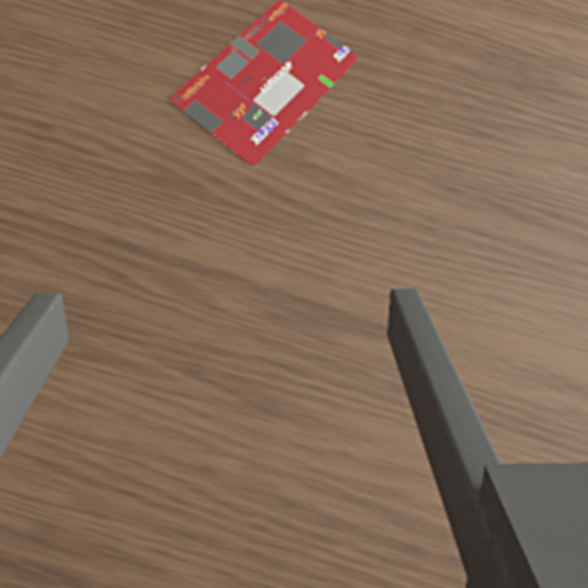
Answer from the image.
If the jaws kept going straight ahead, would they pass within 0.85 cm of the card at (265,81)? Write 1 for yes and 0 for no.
0
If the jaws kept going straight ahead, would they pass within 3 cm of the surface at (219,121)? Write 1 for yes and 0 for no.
1
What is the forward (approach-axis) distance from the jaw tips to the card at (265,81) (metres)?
0.192 m.
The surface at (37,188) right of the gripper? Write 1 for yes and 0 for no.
0
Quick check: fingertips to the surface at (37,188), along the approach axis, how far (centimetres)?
14.2 cm.
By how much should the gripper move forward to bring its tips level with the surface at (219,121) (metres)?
0.173 m.
